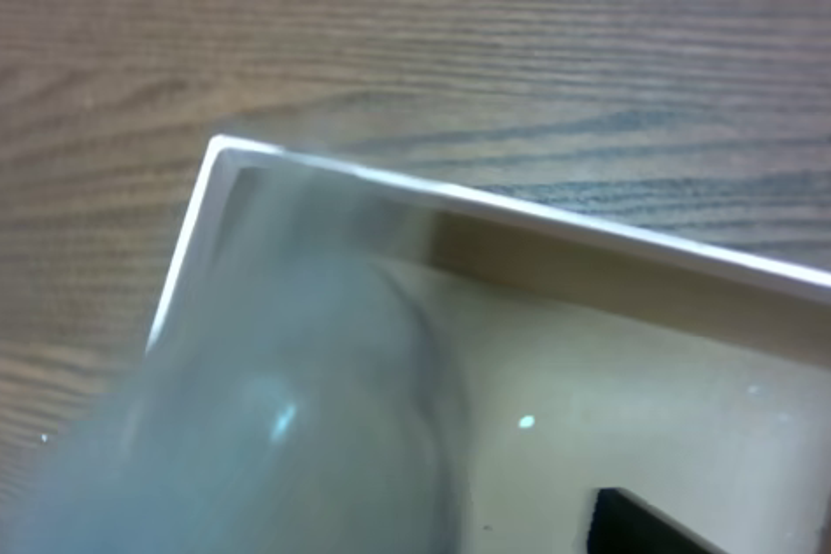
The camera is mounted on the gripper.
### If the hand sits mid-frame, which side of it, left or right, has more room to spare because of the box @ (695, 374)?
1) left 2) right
1

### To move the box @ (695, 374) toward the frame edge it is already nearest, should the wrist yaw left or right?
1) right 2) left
2

